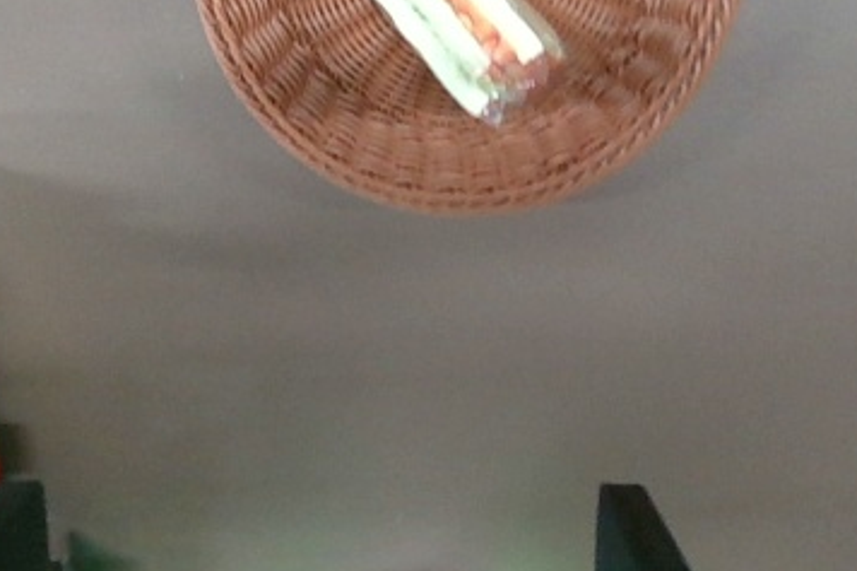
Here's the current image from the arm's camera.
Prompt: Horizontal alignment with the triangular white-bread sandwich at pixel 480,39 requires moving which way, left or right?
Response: Right

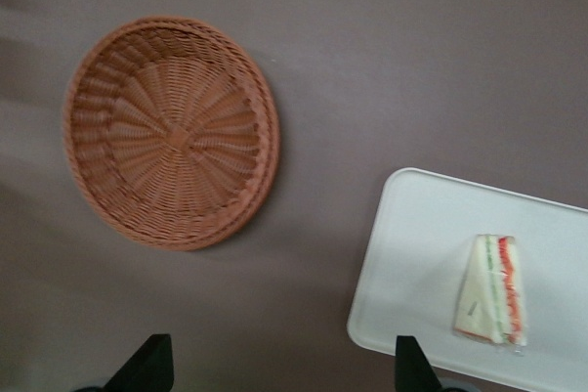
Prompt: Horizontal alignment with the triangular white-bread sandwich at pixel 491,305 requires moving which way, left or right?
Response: Right

